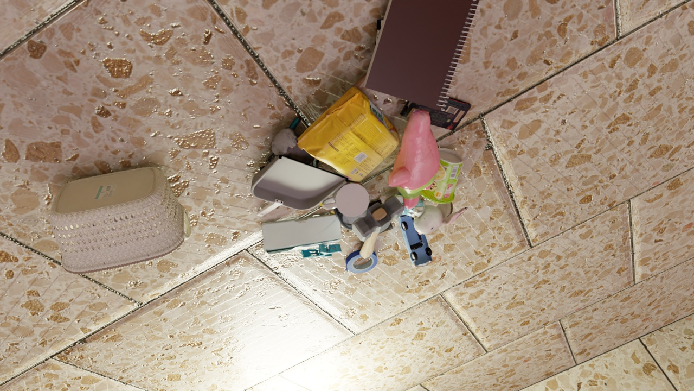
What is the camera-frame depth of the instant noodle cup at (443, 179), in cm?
119.8
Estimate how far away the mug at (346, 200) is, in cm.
112.6
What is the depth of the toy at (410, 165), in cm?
107.1
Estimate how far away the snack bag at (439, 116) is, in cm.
109.3
